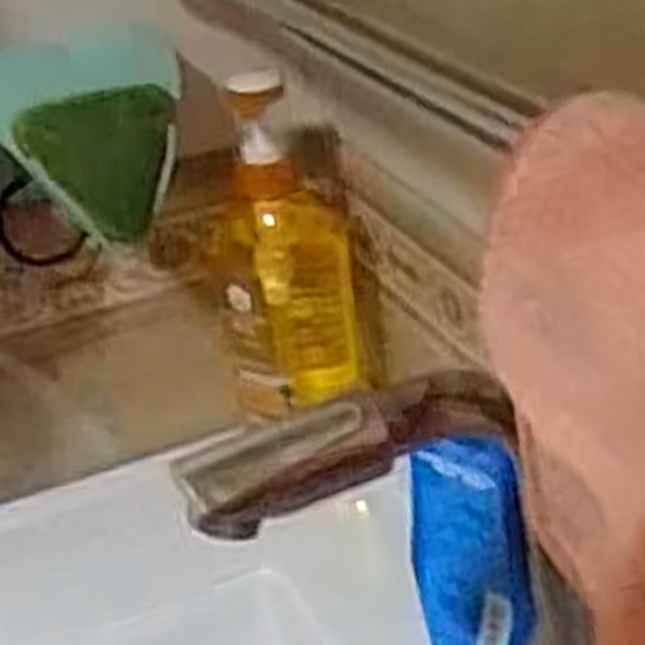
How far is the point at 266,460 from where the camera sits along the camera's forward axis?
1.310 feet

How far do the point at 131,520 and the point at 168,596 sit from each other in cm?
6.7

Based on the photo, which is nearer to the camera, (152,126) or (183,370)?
(152,126)

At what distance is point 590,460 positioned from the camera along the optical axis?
329 mm

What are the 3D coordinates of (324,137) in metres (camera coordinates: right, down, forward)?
(0.001, -0.115, 0.796)

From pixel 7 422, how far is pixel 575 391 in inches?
21.91

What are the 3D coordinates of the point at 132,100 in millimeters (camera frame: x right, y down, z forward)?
(-101, -119, 686)

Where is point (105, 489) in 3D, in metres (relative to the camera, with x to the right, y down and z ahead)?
(-0.135, 0.103, 0.826)

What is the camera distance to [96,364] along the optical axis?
2.716 feet

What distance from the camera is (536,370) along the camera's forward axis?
34.7 cm

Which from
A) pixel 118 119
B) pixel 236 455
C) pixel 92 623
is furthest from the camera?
pixel 92 623

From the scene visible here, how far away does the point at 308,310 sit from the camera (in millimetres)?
780

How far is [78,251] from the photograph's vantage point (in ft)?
2.55

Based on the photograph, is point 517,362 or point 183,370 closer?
point 517,362

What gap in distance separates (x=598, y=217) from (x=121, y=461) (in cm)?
58.7

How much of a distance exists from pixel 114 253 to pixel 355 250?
14.7cm

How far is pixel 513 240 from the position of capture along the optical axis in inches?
13.42

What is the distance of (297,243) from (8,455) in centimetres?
23.7

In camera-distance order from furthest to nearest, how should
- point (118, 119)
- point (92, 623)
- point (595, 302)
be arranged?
point (92, 623) > point (118, 119) > point (595, 302)

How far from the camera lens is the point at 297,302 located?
2.549 ft

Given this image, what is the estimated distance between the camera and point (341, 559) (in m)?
0.76

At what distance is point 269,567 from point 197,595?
0.04 m

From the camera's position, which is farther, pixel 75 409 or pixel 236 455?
pixel 75 409
